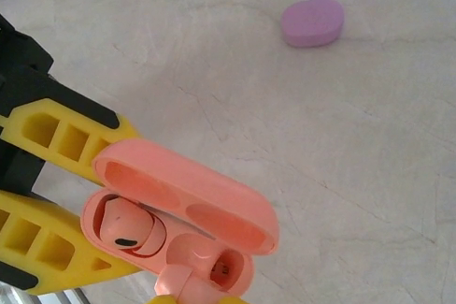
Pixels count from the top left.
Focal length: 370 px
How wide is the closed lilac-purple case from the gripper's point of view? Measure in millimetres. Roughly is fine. 58
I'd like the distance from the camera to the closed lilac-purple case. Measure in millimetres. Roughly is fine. 354
